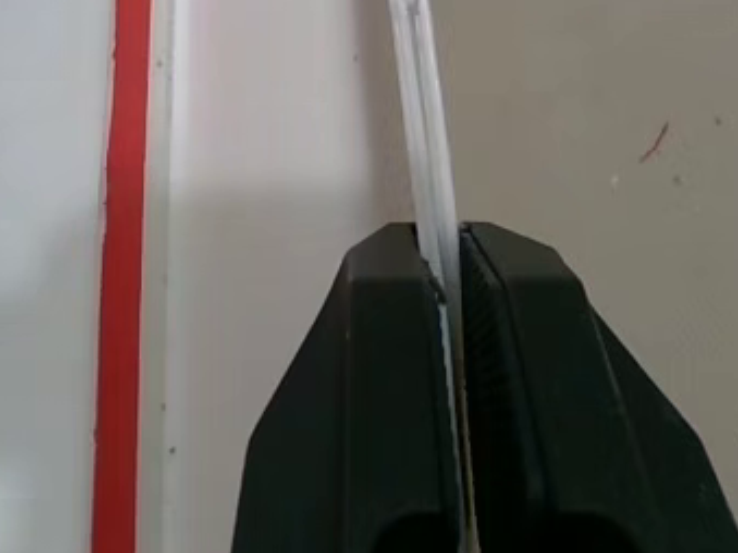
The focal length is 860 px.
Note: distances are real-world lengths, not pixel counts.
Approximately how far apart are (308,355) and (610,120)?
72 mm

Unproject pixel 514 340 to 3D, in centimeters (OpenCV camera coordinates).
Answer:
(1.2, 0.5, 7.1)

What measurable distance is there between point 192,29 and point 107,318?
4.6cm

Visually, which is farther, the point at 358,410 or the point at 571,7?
the point at 571,7

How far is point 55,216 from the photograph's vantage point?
0.121 m

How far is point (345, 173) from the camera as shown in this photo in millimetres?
117

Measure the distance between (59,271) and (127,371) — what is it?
0.018 m

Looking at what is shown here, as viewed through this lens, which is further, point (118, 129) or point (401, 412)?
point (118, 129)

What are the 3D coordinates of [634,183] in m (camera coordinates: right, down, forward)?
(0.038, -0.013, 0.121)

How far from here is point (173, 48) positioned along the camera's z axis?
12.9 centimetres

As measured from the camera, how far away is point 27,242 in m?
0.120

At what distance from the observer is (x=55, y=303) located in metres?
0.118

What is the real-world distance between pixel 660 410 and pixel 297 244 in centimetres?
5.9

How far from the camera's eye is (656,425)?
0.219 feet

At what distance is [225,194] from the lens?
12.0cm

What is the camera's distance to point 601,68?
126mm

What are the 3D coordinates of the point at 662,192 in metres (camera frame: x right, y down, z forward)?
(0.041, -0.012, 0.120)

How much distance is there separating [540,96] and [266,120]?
4.0 cm

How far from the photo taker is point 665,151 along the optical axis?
0.122 metres

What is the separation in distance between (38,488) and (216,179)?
0.150 feet

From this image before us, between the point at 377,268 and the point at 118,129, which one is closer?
the point at 377,268
